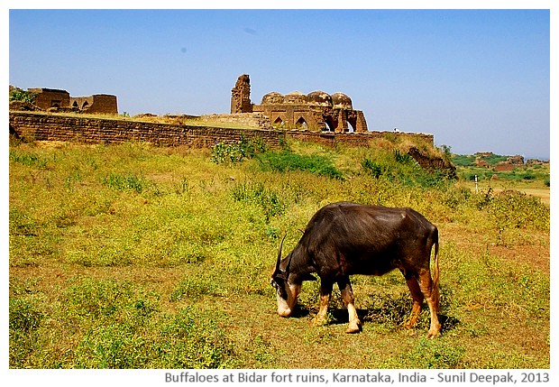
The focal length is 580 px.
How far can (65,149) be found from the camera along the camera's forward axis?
15461 mm

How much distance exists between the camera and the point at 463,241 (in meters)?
10.2

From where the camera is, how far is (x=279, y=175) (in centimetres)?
1471

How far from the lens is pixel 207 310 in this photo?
5.97 m

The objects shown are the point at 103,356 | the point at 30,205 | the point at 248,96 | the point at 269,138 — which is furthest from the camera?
the point at 248,96

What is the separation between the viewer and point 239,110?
2823cm

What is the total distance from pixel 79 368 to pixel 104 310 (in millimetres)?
1309

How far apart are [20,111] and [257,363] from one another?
14.9 metres

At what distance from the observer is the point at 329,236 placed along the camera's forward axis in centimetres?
577

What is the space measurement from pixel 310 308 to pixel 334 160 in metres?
13.5

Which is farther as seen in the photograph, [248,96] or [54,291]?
[248,96]

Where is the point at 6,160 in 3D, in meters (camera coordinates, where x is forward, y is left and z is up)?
(5.80, 2.72, 0.33)

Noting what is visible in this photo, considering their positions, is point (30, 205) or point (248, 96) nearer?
point (30, 205)

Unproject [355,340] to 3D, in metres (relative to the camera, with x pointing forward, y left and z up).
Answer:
(5.45, -0.71, -1.38)

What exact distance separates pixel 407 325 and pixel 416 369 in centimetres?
135

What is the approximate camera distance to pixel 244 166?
1708cm

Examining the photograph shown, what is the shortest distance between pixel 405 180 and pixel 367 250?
39.1 feet

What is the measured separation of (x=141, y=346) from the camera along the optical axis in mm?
4613

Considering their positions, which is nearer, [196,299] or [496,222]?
[196,299]

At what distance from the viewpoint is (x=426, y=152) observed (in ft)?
82.7

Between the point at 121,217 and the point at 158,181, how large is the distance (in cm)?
341

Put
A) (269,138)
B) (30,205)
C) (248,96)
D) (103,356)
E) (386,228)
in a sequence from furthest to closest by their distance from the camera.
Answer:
(248,96)
(269,138)
(30,205)
(386,228)
(103,356)

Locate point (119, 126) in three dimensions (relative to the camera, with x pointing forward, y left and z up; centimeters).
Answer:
(1706, 470, 196)
